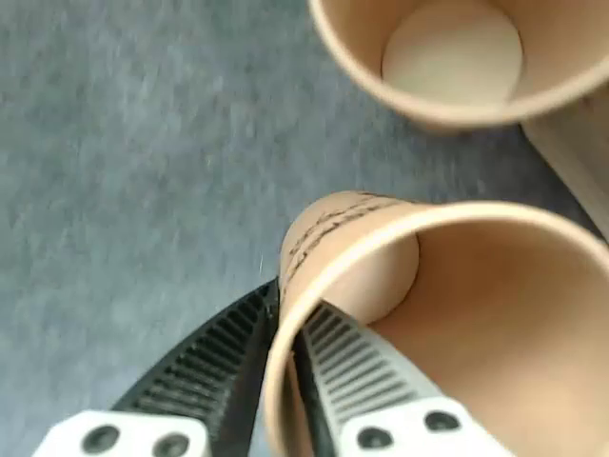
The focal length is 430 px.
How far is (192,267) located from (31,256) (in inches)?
3.57

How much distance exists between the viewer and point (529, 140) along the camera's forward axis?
16.8 centimetres

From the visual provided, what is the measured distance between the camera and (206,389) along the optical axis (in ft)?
0.293

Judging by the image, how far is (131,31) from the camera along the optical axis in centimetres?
19.8

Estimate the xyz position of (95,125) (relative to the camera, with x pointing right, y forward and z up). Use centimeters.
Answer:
(-10.0, 20.8, 5.0)

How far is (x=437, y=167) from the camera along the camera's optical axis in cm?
17.7

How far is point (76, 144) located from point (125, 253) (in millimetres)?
58

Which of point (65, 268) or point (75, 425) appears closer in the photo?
point (75, 425)

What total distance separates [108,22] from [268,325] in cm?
16.6

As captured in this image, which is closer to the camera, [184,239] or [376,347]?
[376,347]

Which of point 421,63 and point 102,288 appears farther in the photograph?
point 102,288

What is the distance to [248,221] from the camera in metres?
0.197

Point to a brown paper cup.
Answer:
(447, 314)

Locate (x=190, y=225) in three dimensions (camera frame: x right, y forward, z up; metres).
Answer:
(-0.054, 0.204, 0.002)

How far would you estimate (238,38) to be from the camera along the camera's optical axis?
0.616 ft

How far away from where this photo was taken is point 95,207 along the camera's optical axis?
0.214 m

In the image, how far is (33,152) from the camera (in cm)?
21.7

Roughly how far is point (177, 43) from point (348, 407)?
174 mm
